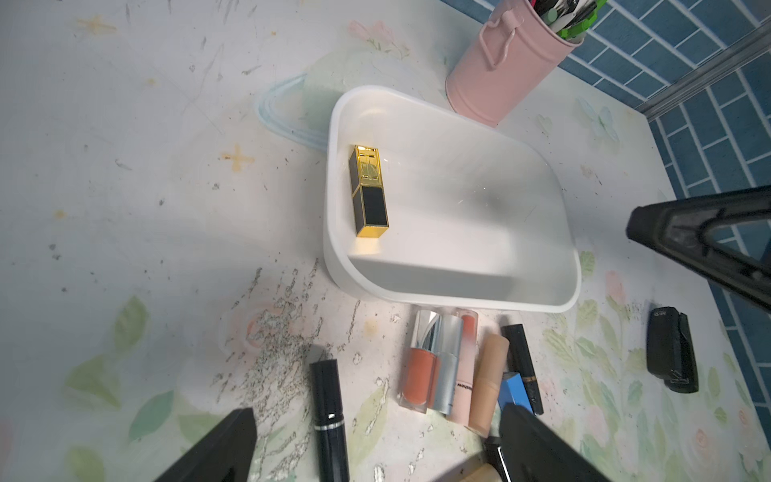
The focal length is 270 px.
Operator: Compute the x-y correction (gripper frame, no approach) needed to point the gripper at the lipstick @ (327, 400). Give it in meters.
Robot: Left by 0.033 m, down by 0.076 m
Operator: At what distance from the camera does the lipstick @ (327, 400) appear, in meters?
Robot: Approx. 0.184 m
